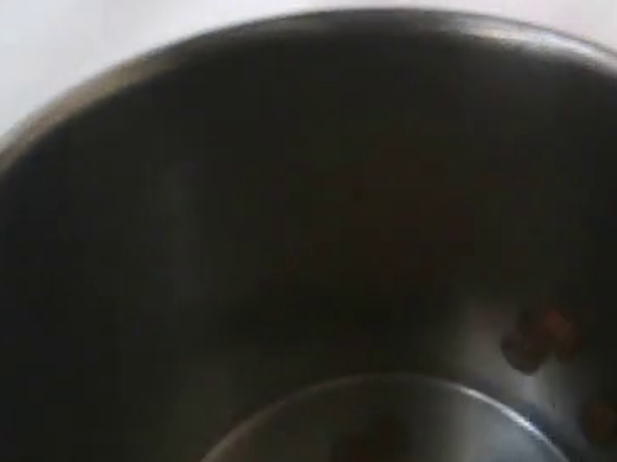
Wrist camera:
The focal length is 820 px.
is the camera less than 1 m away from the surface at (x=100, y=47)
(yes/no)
Yes.
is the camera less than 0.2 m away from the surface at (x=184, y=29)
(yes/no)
No.
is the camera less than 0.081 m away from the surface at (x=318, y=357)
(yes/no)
No.
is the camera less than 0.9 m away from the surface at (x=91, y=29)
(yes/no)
Yes.
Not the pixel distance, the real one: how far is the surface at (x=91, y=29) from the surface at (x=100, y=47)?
Approx. 0.013 m.
